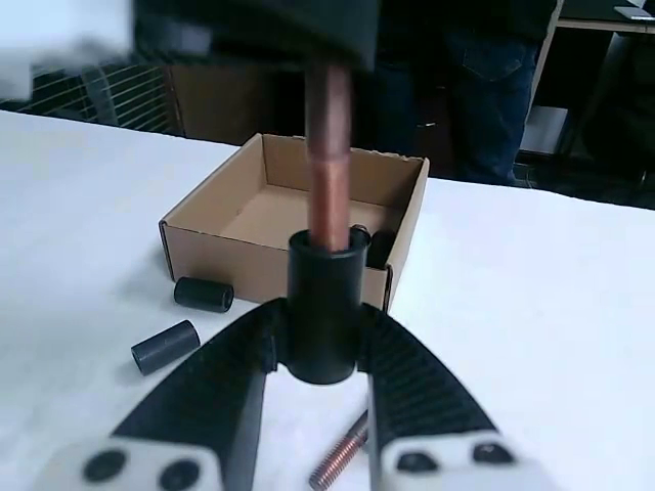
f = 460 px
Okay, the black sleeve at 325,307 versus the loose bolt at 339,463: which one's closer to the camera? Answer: The black sleeve.
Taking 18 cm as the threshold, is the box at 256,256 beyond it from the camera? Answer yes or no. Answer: Yes.
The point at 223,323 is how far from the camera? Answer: ~29.4 cm.
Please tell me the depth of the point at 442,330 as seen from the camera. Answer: ~29.6 cm.
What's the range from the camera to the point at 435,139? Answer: ~119.2 cm.
